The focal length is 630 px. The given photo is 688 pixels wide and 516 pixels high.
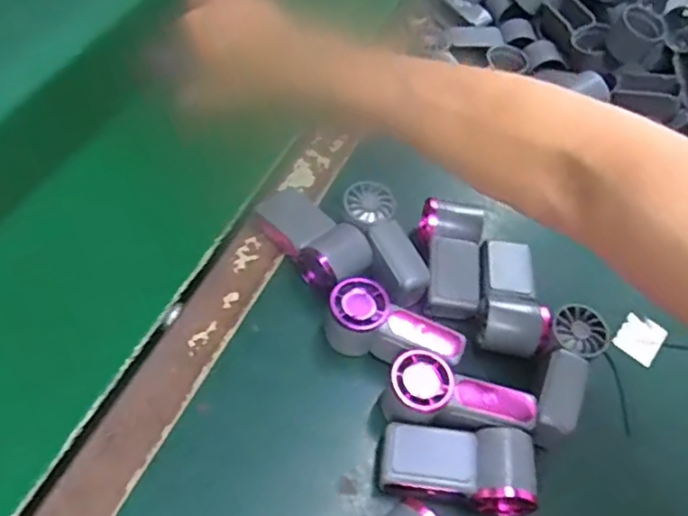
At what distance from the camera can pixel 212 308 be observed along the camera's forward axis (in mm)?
456

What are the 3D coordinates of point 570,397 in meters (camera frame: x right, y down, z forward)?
(0.144, 0.089, 0.404)

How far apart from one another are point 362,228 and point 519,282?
131mm

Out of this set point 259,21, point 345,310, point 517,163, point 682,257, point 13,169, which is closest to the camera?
point 682,257

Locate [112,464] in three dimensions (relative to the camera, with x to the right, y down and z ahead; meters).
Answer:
(-0.141, 0.125, 0.386)

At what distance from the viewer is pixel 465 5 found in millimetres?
647

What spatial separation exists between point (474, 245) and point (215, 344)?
0.20m

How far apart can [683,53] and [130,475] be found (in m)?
0.56

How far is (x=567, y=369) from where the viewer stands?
0.41 meters

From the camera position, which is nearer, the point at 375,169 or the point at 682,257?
the point at 682,257

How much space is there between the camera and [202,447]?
39.8cm

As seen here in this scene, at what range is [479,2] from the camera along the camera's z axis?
0.66m

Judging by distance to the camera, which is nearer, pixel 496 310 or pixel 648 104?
pixel 496 310

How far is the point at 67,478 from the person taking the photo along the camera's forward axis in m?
0.38

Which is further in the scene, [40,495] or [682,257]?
[40,495]

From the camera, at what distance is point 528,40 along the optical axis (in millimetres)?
622

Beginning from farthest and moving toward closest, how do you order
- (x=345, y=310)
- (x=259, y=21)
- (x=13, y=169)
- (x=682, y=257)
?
(x=13, y=169) > (x=259, y=21) > (x=345, y=310) > (x=682, y=257)

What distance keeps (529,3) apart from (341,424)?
46.2cm

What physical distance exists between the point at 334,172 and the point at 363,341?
161 mm

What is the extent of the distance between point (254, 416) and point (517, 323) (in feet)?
0.61

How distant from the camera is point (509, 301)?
1.464 ft

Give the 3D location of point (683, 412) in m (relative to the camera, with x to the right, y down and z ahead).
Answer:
(0.239, 0.109, 0.446)

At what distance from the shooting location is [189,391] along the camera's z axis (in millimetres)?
418
